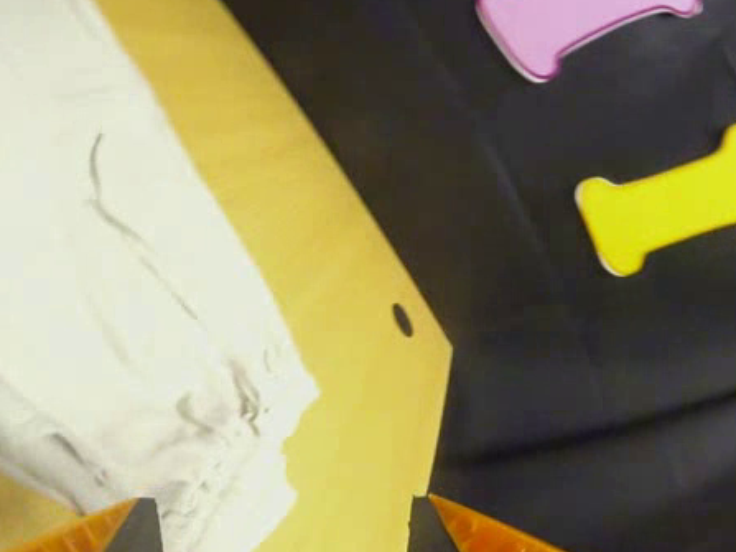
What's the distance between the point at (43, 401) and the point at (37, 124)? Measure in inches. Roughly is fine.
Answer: 8 in
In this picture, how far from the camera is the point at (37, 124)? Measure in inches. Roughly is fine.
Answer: 11 in
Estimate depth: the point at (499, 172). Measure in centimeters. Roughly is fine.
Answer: 70 cm
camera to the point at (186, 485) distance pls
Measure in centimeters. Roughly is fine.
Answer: 24 cm
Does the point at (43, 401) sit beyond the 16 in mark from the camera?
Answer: no
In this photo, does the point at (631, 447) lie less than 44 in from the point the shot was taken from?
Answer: yes
